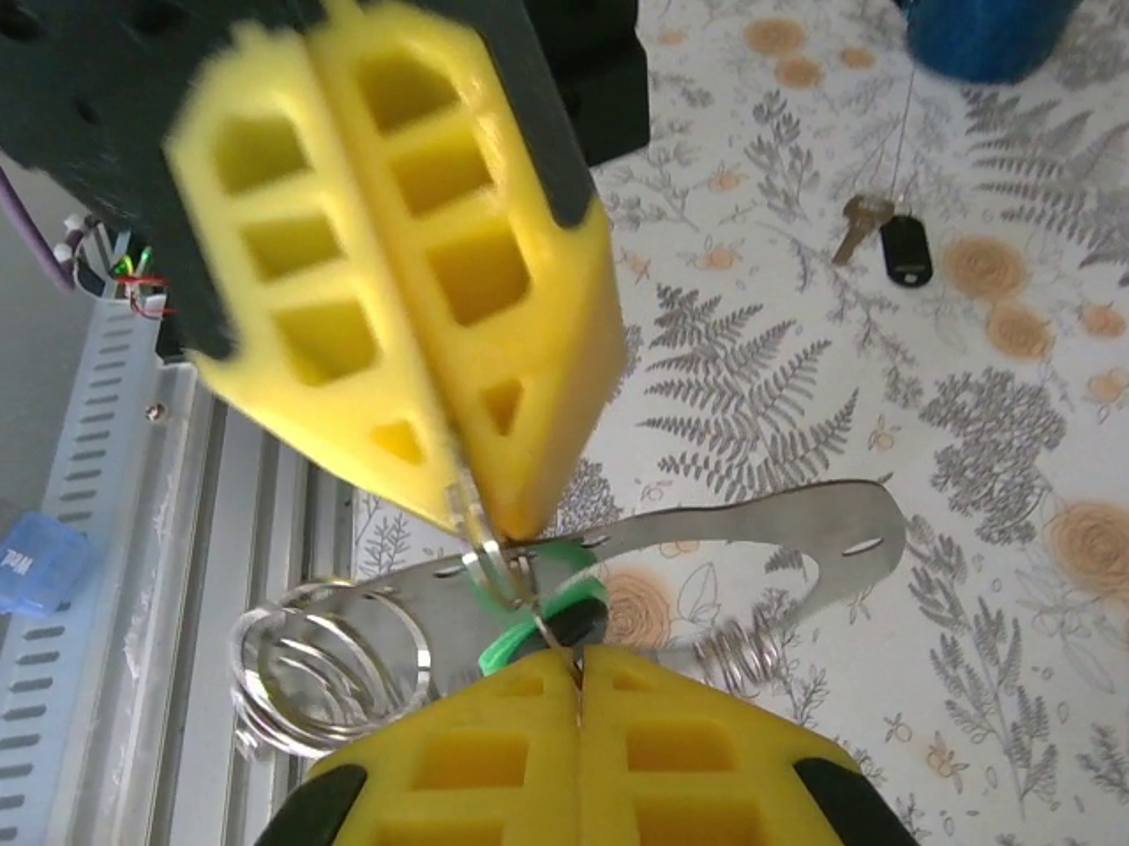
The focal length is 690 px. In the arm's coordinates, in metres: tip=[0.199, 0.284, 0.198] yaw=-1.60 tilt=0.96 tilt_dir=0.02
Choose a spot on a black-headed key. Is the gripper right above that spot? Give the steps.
Black-headed key: pixel (904, 249)
Spot straight below the gripper: (610, 766)
Offset right in the image ≈ 0.160 m
Offset up in the image ≈ 0.234 m
Image right, in the arm's axes = (cos(yaw), sin(yaw)) = (cos(-1.60), sin(-1.60)) = (-0.029, -1.000)
Image up, in the arm's axes = (-sin(yaw), cos(yaw)) = (1.000, -0.029)
Move = offset right · image right + offset up · image up = 0.160 · (-0.029, -1.000) + 0.234 · (1.000, -0.029) = (0.229, -0.167) m
Target = tip + move = (0.199, 0.284) + (0.229, -0.167) = (0.428, 0.117) m
Distance to move = √(0.229² + (-0.167)²) = 0.283 m
Lined up (within 0.02 m)? 0.283 ≥ 0.02, so no
